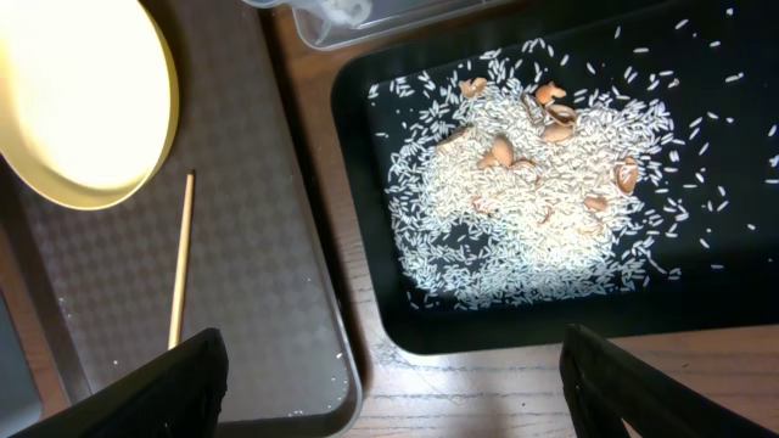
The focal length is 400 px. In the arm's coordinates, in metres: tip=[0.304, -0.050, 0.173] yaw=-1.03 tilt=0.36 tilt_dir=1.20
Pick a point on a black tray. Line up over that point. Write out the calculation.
Black tray: pixel (718, 298)
Going straight down, the gripper lands at: (446, 229)
Offset right in the picture ≈ 0.162 m
Offset up in the picture ≈ -0.032 m
Picture right, in the arm's axes = (cos(yaw), sin(yaw)) = (cos(-1.03), sin(-1.03)) = (0.515, -0.857)
Picture up, in the arm's axes = (-sin(yaw), cos(yaw)) = (0.857, 0.515)
Move = offset right × picture right + offset up × picture up = 0.162 × (0.515, -0.857) + (-0.032) × (0.857, 0.515) = (0.056, -0.155) m
New position = tip + move = (0.304, -0.050) + (0.056, -0.155) = (0.360, -0.205) m
Distance to move = √(0.056² + (-0.155)²) = 0.165 m
Already lined up (within 0.02 m)? 0.165 ≥ 0.02, so no
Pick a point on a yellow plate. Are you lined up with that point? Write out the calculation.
Yellow plate: pixel (88, 68)
Going straight down, the gripper lands at: (446, 229)
Offset right in the picture ≈ -0.287 m
Offset up in the picture ≈ 0.119 m
Picture right, in the arm's axes = (cos(yaw), sin(yaw)) = (cos(-1.03), sin(-1.03)) = (0.515, -0.857)
Picture up, in the arm's axes = (-sin(yaw), cos(yaw)) = (0.857, 0.515)
Move = offset right × picture right + offset up × picture up = -0.287 × (0.515, -0.857) + 0.119 × (0.857, 0.515) = (-0.046, 0.307) m
New position = tip + move = (0.304, -0.050) + (-0.046, 0.307) = (0.258, 0.257) m
Distance to move = √((-0.046)² + 0.307²) = 0.310 m
Lined up (within 0.02 m)? 0.310 ≥ 0.02, so no
